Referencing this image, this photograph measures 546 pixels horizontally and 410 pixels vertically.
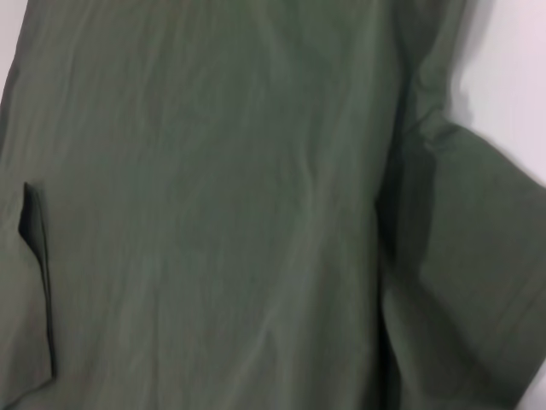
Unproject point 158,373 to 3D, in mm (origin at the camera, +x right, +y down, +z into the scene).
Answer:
(-71, 100, 311)

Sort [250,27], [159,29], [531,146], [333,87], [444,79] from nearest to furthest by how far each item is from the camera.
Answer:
[531,146], [444,79], [333,87], [250,27], [159,29]

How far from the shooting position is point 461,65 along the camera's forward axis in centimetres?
24.4

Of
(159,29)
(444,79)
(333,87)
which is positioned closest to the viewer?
(444,79)

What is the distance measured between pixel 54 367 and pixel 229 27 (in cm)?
27.3

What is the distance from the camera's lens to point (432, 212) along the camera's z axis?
0.231 metres

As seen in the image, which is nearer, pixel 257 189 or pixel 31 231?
pixel 257 189

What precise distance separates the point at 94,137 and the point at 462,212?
31.9 centimetres

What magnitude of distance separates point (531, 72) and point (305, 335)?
0.510ft

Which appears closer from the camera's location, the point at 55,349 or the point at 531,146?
the point at 531,146

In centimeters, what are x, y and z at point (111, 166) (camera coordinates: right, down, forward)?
(-13.0, -3.1, 40.5)

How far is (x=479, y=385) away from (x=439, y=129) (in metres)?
0.111

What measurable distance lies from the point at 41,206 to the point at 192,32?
0.204 meters

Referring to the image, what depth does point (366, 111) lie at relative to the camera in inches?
10.40

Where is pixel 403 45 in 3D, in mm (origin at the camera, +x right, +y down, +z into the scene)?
(63, -80, 260)

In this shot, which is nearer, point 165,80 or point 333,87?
point 333,87

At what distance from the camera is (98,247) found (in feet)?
1.263

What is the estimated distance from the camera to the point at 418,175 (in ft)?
0.787

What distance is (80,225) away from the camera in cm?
40.8

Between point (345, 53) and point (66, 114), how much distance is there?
0.295 meters

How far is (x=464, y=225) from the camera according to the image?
0.221 meters

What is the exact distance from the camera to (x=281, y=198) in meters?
0.289

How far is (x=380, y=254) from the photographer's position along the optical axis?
24.0 centimetres
